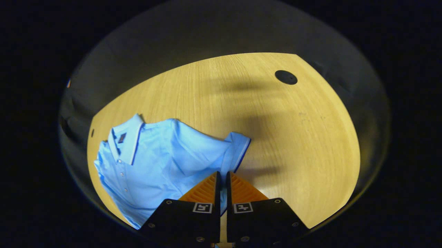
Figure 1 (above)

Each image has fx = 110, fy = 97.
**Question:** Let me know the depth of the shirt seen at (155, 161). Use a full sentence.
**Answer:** Measured from the camera, the shirt seen at (155, 161) is 15.8 centimeters away.

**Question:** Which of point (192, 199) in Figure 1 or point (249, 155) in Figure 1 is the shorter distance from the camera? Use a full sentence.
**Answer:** When point (192, 199) in Figure 1 and point (249, 155) in Figure 1 are compared by distance to the camera, the closer is point (192, 199) in Figure 1.

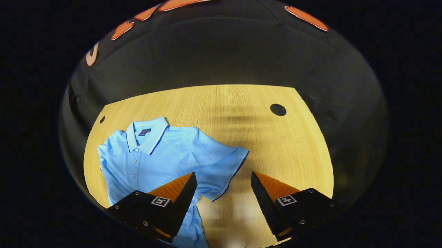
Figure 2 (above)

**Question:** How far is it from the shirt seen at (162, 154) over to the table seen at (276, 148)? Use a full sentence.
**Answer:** Going straight from the shirt seen at (162, 154) to the table seen at (276, 148) covers 25.9 centimeters.

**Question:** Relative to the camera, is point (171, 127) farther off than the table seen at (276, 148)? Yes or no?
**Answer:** yes

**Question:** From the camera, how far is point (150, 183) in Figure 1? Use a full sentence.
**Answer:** Relative to the camera, point (150, 183) in Figure 1 sits at a depth of 14.3 centimeters.

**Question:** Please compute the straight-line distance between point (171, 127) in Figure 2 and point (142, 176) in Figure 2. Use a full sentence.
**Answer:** Taking depth into account, point (171, 127) in Figure 2 and point (142, 176) in Figure 2 are 16.5 centimeters apart.

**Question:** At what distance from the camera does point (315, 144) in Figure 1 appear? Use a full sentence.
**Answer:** The distance between the lens and point (315, 144) in Figure 1 is 11.9 centimeters.

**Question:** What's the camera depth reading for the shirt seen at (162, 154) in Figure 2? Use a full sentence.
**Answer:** Looking through the camera, the shirt seen at (162, 154) in Figure 2 is about 22.2 centimeters away.

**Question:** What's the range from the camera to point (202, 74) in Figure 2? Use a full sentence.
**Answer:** Point (202, 74) in Figure 2 appears at a camera distance of 31.5 centimeters.

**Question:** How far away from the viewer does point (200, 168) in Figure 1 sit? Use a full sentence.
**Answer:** Relative to the camera, point (200, 168) in Figure 1 sits at a depth of 14.4 centimeters.

